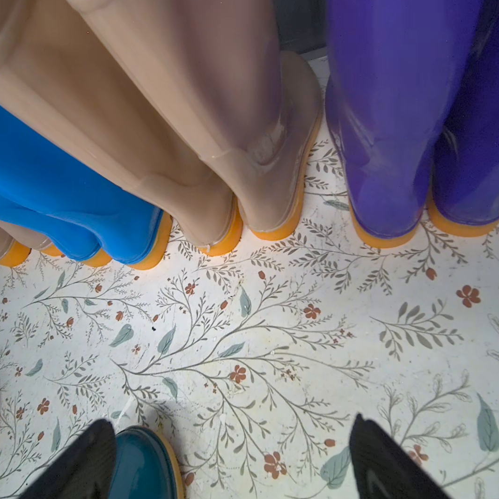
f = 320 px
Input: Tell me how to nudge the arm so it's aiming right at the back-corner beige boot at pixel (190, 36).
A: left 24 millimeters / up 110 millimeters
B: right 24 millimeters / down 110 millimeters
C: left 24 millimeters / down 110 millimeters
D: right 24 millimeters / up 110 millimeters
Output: A
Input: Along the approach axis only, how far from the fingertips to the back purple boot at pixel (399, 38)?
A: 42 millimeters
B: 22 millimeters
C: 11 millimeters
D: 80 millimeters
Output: D
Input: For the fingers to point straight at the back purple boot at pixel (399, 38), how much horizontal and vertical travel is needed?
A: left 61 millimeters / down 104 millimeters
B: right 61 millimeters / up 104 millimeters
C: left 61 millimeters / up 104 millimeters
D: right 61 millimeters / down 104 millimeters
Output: B
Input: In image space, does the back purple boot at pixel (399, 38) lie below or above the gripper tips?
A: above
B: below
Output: A
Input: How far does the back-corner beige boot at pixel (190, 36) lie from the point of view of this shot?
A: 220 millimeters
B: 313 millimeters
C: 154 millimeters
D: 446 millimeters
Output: C
